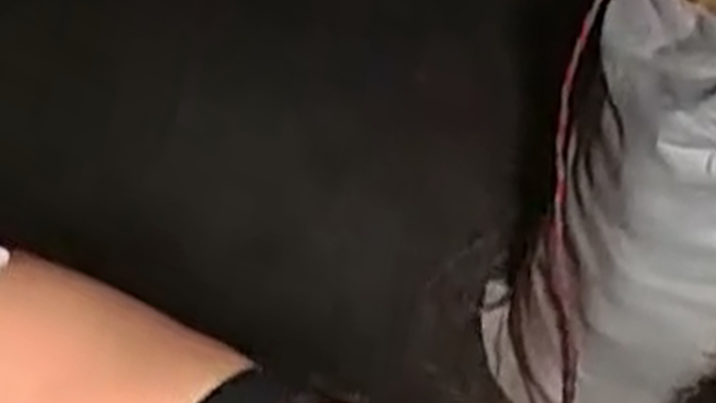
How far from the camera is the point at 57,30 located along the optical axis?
5.033 ft

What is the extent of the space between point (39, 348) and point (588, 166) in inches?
26.37

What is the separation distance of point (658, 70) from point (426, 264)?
1.835 ft

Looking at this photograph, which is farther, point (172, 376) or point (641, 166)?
point (641, 166)

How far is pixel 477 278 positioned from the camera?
4.593 feet

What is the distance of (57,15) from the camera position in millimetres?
1538

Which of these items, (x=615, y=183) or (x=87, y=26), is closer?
(x=615, y=183)

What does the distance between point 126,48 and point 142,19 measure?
0.04 metres

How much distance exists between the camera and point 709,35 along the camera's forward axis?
2.944ft

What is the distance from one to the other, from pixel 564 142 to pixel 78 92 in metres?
0.78

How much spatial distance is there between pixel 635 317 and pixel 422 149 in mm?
480

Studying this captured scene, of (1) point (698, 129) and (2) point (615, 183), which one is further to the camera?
(2) point (615, 183)

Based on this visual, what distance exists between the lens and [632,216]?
916 millimetres

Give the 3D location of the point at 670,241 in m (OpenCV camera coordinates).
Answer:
(0.220, 0.028, 0.899)

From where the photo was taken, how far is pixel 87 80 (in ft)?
5.02

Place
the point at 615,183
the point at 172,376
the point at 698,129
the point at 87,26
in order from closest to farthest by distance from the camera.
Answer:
the point at 172,376 → the point at 698,129 → the point at 615,183 → the point at 87,26

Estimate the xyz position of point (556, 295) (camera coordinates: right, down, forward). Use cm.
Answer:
(16.1, 7.6, 103.9)

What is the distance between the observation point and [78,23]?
152.1cm

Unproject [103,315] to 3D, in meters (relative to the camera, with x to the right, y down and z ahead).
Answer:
(-0.064, 0.029, 0.330)

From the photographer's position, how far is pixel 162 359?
1.034 feet

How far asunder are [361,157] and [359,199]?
49 millimetres

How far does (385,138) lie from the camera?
4.700 feet

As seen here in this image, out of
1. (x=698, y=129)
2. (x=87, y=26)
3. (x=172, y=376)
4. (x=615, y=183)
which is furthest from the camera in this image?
(x=87, y=26)
